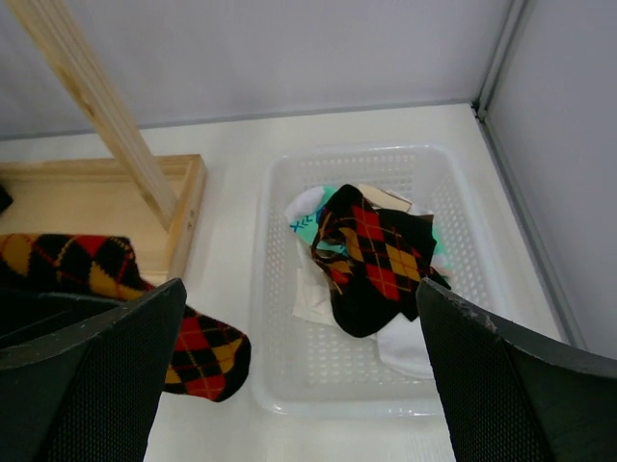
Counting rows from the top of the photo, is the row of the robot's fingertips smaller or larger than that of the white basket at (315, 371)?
The row number is smaller for the robot's fingertips.
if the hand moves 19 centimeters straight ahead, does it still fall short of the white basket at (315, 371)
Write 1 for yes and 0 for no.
0
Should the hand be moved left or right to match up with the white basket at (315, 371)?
My answer: right.
